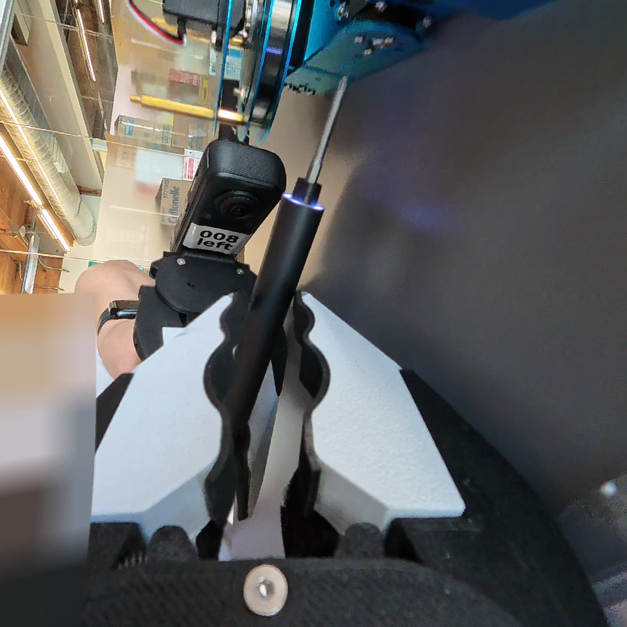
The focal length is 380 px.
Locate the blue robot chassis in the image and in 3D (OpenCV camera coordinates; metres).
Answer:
[367, 40], at (0.016, -0.087, 0.127)

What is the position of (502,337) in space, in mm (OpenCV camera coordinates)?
(40, 5, 87)

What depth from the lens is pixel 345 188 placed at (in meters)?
0.175

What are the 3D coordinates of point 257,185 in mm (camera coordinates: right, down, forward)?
(-30, -63, 186)

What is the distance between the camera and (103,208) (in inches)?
96.22

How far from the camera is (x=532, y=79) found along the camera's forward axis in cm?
8.8

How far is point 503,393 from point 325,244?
0.123 metres

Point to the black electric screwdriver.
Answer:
(280, 297)

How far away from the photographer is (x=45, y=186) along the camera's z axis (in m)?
4.161

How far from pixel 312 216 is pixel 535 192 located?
0.231 ft

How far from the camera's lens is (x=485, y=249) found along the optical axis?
0.309 ft

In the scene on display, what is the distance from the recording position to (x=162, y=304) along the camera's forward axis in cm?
21.1

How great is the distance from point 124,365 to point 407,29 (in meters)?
0.271

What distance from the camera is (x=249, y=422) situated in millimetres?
185

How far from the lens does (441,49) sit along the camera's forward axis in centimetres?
11.8

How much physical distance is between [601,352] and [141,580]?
7.9 centimetres
